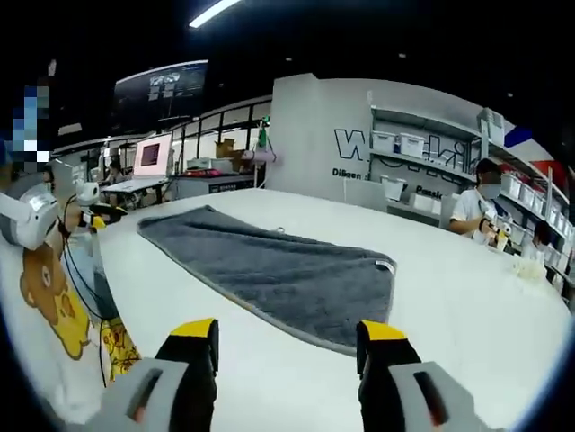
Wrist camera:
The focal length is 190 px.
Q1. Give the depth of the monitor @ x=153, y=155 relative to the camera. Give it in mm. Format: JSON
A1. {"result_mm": 747}

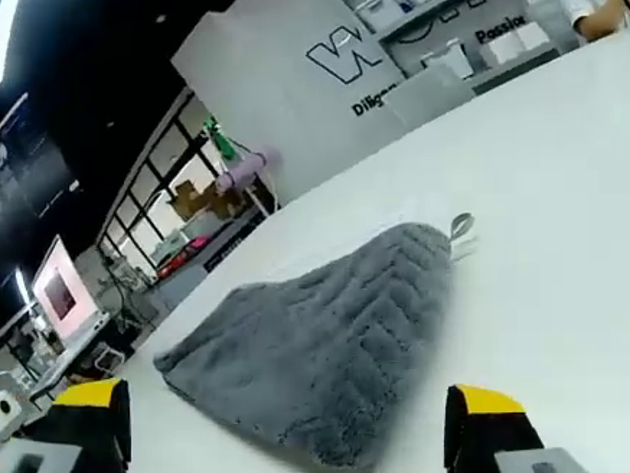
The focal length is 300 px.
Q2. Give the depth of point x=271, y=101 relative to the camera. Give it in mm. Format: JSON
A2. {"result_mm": 2614}

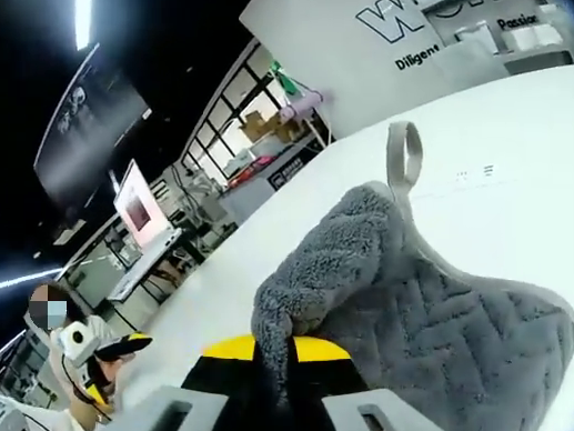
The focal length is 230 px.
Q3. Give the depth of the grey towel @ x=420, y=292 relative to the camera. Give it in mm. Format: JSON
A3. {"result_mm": 118}

